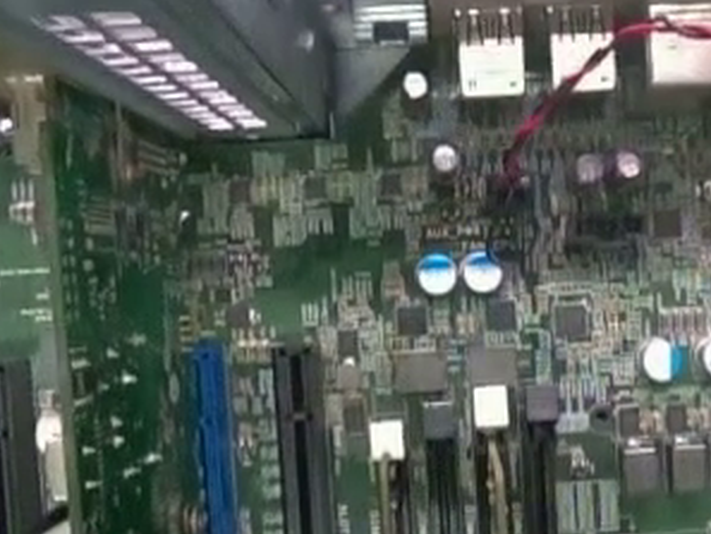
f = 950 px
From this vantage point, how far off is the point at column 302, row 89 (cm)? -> Around 17.6 centimetres.
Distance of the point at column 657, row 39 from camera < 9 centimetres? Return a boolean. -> False
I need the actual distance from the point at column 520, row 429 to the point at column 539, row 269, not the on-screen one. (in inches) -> Roughly 1.3 inches.
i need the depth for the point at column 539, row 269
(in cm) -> Maybe 19.8 centimetres.
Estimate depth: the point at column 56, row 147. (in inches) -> It's roughly 5.4 inches from the lens.
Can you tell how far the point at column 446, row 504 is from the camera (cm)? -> Maybe 19.8 centimetres.
